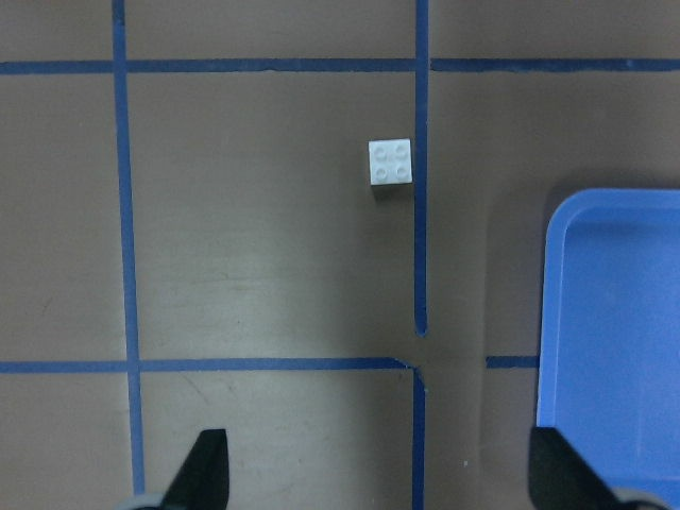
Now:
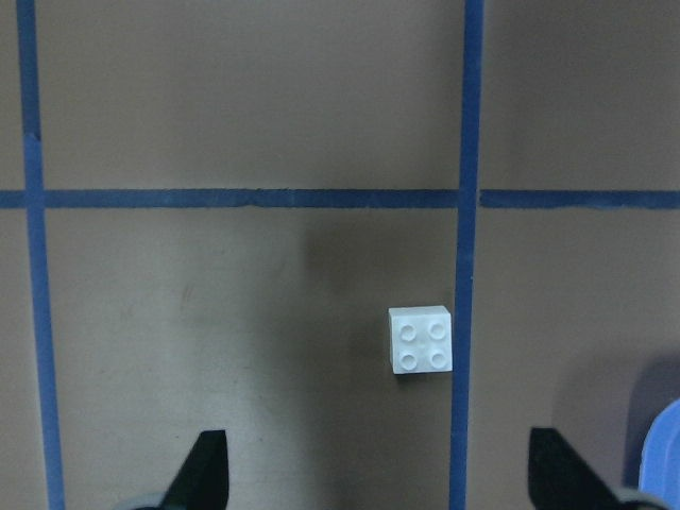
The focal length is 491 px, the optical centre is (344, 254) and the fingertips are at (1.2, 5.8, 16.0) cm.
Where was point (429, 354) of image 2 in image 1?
[395, 169]
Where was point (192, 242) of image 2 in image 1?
[230, 100]
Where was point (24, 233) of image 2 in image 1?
[112, 91]
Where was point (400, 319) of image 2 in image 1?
[374, 144]
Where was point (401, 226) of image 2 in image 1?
[375, 84]
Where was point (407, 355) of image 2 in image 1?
[379, 169]
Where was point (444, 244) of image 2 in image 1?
[406, 96]
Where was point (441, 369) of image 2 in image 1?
[404, 179]
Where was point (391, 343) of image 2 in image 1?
[369, 164]
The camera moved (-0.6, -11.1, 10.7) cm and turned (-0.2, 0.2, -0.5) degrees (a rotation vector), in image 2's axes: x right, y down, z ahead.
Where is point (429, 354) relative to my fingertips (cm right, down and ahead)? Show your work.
Match in image 1: (395, 169)
Lens distortion: small
Without the rotation = (395, 169) rotated by (0.2, -0.2, 0.5) degrees = (394, 168)
Disparity in y = 168 - 354 = -186 px
Pixels from centre = 168 - 254 = -86 px
Depth = (focal length * move down - pixels from centre * move ahead) / disparity = (491 * (-11.1) - (-86) * 10.7) / (-186) = (-5450.1 - (-920.2)) / (-186) = -4529.9 / (-186) = 24.4 cm
Right of the camera = (x - centre x) * depth / focal length = (429 - 344) * 24.4 / 491 = 4.2 cm
Down from the camera = (y - centre y) * depth / focal length = (354 - 254) * 24.4 / 491 = 5.0 cm
From the fingertips = (right, down, depth) - fingertips = (4.2, 5.0, 24.4) - (1.2, 5.8, 16.0) = (3.0, -0.8, 8.4) cm
Between the fingers? no
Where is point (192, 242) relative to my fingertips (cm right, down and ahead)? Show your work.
Match in image 1: (230, 100)
Lens distortion: small
Without the rotation = (230, 100) rotated by (0.2, -0.2, 0.5) degrees = (229, 97)
Disparity in y = 97 - 242 = -145 px
Pixels from centre = 97 - 254 = -157 px
Depth = (focal length * move down - pixels from centre * move ahead) / disparity = (491 * (-11.1) - (-157) * 10.7) / (-145) = (-5450.1 - (-1679.9)) / (-145) = -3770.2 / (-145) = 26.0 cm
Right of the camera = (x - centre x) * depth / focal length = (192 - 344) * 26.0 / 491 = -8.0 cm
Down from the camera = (y - centre y) * depth / focal length = (242 - 254) * 26.0 / 491 = -0.6 cm
From the fingertips = (right, down, depth) - fingertips = (-8.0, -0.6, 26.0) - (1.2, 5.8, 16.0) = (-9.2, -6.4, 10.0) cm
Between the fingers? no
